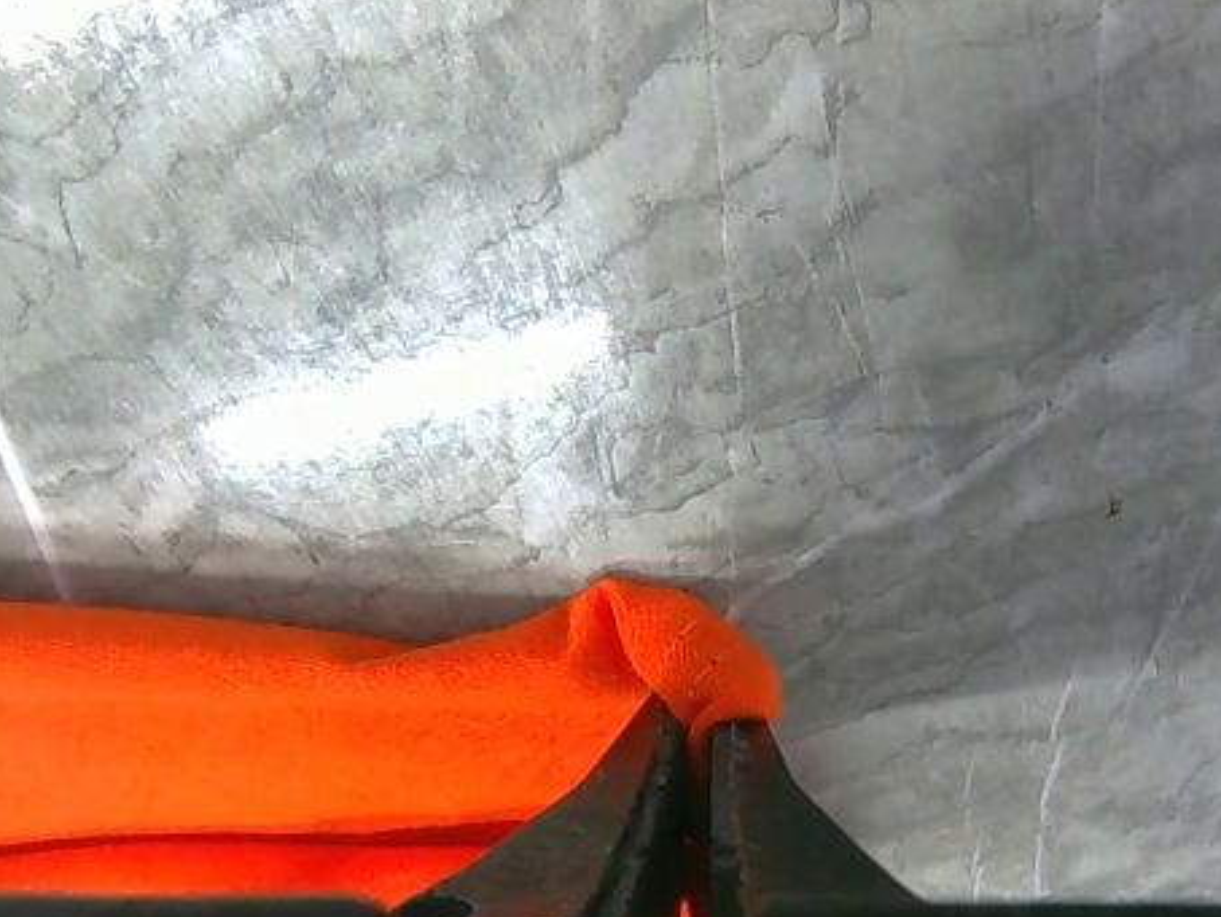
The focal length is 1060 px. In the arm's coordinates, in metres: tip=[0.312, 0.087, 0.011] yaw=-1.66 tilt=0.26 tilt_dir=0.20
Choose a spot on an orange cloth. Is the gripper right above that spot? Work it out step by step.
Orange cloth: at (52, 748)
Where the gripper would land: (703, 705)
Offset right in the image ≈ -0.093 m
Offset up in the image ≈ -0.005 m
Image right, in the arm's axes = (cos(yaw), sin(yaw)) = (cos(-1.66), sin(-1.66)) = (-0.089, -0.996)
Image up, in the arm's axes = (-sin(yaw), cos(yaw)) = (0.996, -0.089)
Move = offset right · image right + offset up · image up = -0.093 · (-0.089, -0.996) + (-0.005) · (0.996, -0.089) = (0.003, 0.093) m
Target = tip + move = (0.312, 0.087) + (0.003, 0.093) = (0.315, 0.180) m
Length of the move = √(0.003² + 0.093²) = 0.093 m
Lined up (within 0.02 m)? 0.093 ≥ 0.02, so no
